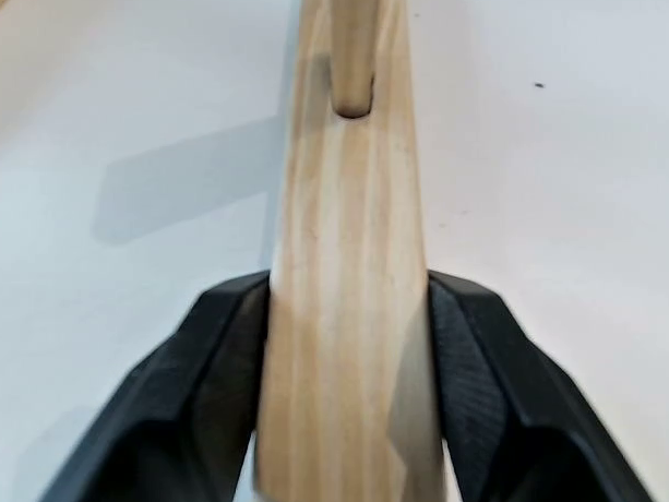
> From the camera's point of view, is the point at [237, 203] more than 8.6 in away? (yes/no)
No
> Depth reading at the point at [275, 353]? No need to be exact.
3 in
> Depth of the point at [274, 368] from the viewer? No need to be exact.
3 in
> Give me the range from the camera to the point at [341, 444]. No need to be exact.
3 in
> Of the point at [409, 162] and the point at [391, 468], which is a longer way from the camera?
The point at [409, 162]
